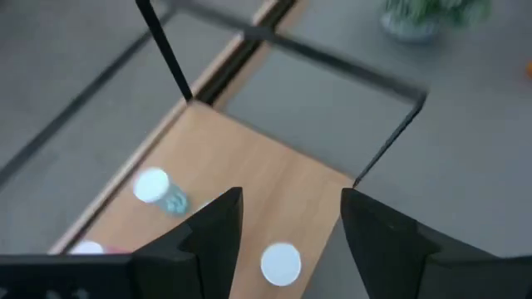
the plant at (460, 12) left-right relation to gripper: right
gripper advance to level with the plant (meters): 0.23
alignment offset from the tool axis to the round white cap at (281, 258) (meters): left by 0.00, then down by 0.10
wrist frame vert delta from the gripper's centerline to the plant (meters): up by 0.10
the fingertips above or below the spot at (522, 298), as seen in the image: above
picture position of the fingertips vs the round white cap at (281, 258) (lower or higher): higher
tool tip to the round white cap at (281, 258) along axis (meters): 0.08
